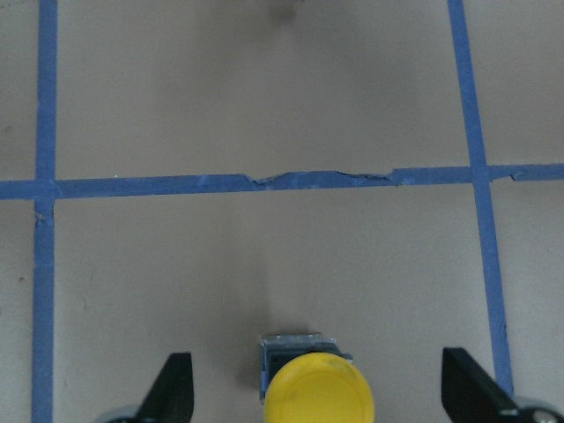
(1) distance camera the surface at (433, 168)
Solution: 23.0 cm.
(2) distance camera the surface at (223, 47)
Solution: 22.9 cm.
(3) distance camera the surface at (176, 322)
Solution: 20.8 cm.
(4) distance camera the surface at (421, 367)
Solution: 21.6 cm.
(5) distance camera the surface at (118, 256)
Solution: 21.0 cm.
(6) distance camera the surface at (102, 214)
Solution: 21.2 cm.
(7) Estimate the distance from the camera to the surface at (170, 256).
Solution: 21.2 cm.
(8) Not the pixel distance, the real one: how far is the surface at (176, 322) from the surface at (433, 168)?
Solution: 16.2 cm.
